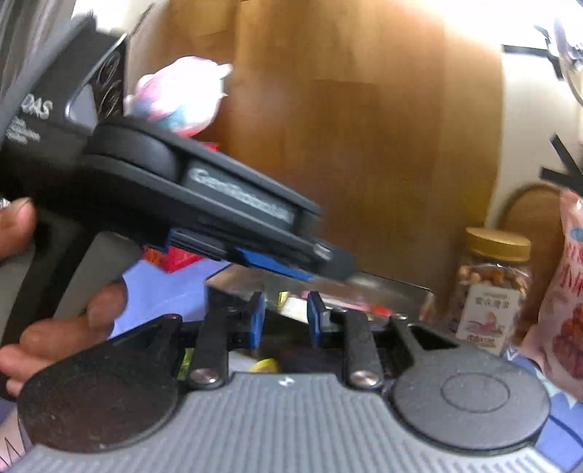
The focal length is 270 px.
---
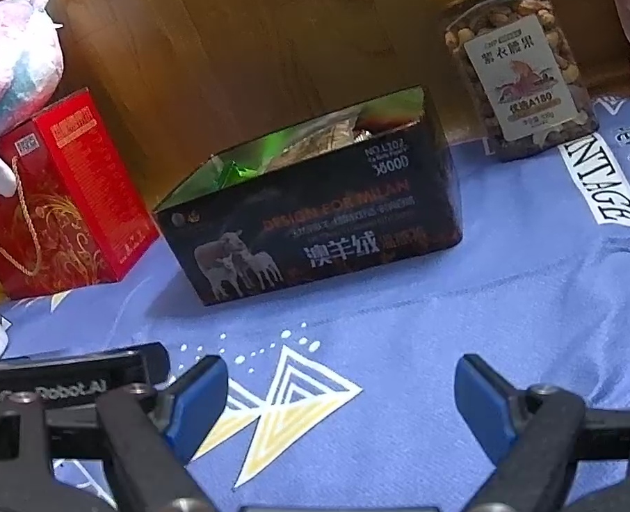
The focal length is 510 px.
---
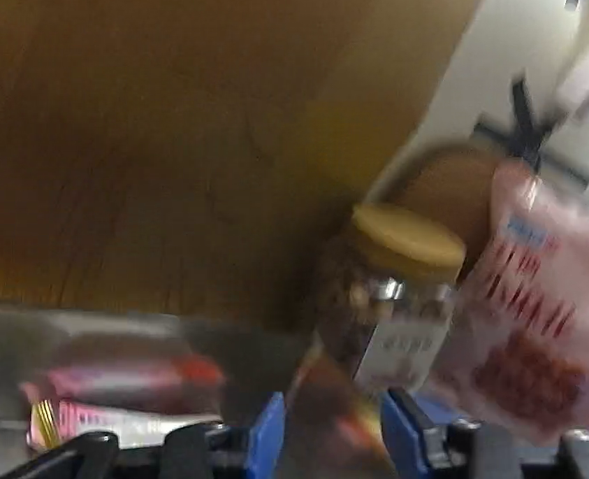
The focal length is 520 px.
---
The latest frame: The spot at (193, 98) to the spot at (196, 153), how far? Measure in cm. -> 3.7 cm.
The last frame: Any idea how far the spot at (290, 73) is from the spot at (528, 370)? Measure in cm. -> 32.6 cm.
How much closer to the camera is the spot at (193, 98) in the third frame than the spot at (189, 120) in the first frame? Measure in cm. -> 4.8 cm.
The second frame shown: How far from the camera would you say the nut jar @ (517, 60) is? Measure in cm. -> 35.1 cm.
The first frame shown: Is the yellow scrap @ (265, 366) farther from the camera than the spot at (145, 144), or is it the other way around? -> The yellow scrap @ (265, 366).
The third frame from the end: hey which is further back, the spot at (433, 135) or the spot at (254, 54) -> The spot at (254, 54).
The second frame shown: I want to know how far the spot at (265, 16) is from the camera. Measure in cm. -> 46.8 cm.
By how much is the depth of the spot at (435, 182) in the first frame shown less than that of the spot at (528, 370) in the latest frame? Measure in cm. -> 11.6 cm.
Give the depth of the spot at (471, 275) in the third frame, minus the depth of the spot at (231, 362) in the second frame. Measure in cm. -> 14.3 cm.
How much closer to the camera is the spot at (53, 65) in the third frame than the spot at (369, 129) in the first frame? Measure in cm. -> 7.5 cm.
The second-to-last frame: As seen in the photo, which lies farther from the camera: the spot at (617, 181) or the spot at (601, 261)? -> The spot at (617, 181).
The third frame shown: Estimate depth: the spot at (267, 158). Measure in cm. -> 34.4 cm.
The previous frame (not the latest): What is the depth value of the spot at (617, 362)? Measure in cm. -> 17.9 cm.
